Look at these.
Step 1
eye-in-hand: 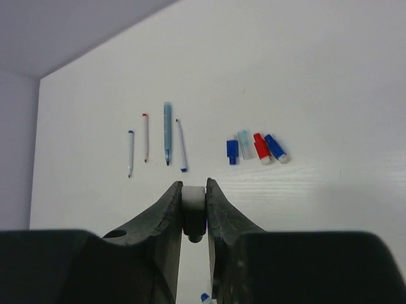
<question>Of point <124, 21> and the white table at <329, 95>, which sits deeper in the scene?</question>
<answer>point <124, 21></answer>
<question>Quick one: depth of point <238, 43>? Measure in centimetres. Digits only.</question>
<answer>35.9</answer>
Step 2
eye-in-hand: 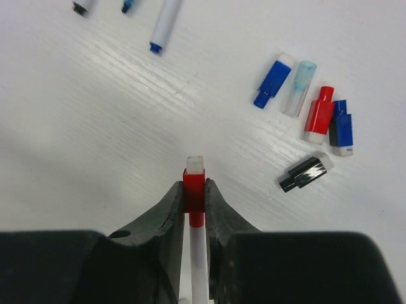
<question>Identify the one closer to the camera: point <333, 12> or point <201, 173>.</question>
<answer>point <201, 173></answer>
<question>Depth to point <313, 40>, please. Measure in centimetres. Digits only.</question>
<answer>18.0</answer>
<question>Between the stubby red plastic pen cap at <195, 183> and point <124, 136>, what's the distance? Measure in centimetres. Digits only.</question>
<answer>8.7</answer>
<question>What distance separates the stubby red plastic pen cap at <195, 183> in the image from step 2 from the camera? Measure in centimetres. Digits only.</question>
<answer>13.7</answer>
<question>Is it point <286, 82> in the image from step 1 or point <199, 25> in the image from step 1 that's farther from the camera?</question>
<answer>point <199, 25> in the image from step 1</answer>
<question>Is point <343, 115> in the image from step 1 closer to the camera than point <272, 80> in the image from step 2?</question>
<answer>no</answer>
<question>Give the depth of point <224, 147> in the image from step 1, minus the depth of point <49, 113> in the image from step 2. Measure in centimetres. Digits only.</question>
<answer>15.7</answer>
